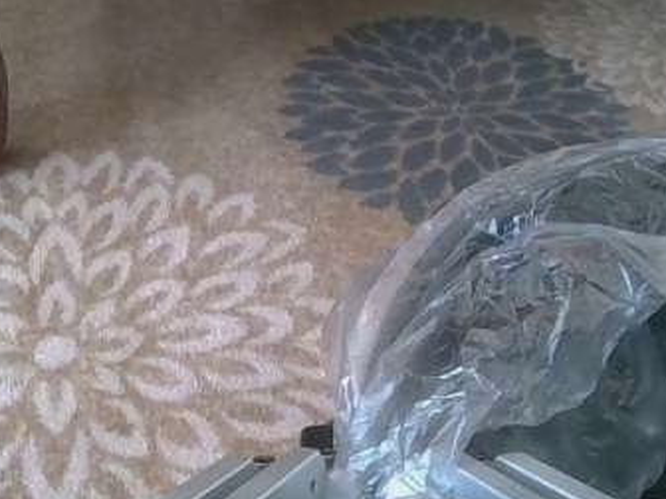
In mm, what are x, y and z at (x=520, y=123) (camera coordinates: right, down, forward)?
(198, -133, 834)

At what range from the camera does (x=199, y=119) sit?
78.5cm

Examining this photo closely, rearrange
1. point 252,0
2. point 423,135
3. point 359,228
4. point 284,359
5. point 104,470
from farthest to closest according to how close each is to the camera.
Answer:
1. point 252,0
2. point 423,135
3. point 359,228
4. point 284,359
5. point 104,470

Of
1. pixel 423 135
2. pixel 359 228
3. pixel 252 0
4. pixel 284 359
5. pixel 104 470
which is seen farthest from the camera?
pixel 252 0

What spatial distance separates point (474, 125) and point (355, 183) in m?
0.16

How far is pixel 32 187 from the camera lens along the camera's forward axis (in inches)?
27.46

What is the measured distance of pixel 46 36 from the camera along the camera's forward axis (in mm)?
857

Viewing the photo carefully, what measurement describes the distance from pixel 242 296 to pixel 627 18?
26.44 inches

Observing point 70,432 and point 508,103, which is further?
point 508,103

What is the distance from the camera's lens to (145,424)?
0.55 meters

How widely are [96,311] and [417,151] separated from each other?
354mm

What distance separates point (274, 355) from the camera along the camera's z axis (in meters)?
0.60

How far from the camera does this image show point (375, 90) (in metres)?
0.85

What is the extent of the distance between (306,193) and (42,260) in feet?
0.79

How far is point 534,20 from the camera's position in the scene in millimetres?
983

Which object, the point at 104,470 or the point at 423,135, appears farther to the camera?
the point at 423,135

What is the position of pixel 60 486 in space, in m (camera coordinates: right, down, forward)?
(-0.181, 0.157, 0.512)

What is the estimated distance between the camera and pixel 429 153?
2.579 feet

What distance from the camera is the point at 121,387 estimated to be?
1.863 feet

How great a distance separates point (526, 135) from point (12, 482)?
0.58m

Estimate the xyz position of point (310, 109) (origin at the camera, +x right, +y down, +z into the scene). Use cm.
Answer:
(-2.4, -14.5, 81.5)

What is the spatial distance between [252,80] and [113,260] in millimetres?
287

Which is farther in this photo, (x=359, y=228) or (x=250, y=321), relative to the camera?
(x=359, y=228)
